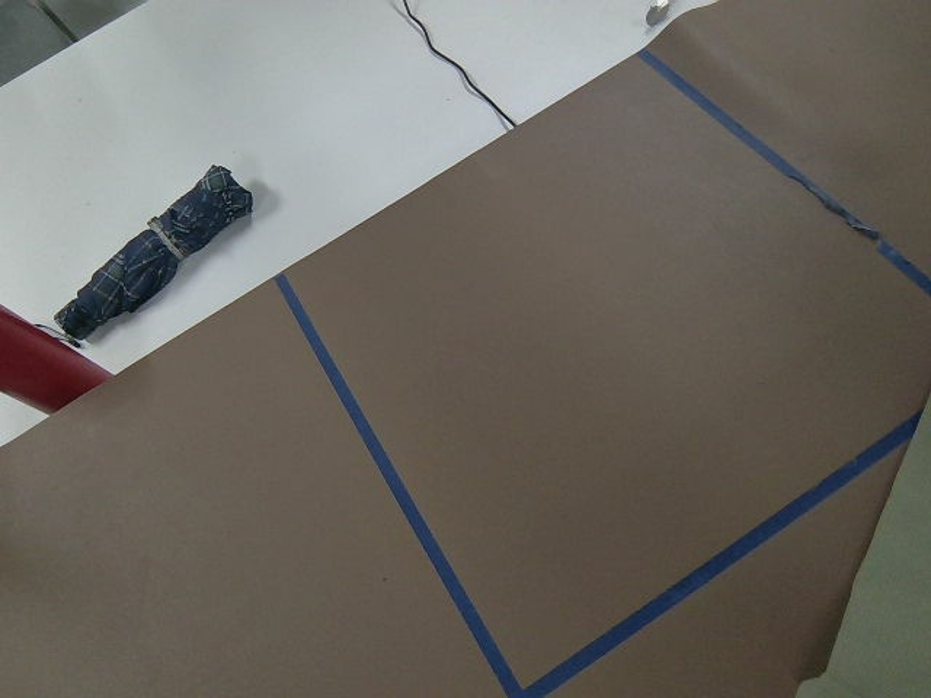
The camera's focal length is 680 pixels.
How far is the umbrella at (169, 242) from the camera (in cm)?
74.0
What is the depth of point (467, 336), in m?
0.546
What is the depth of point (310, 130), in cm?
83.3
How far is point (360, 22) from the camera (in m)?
0.905
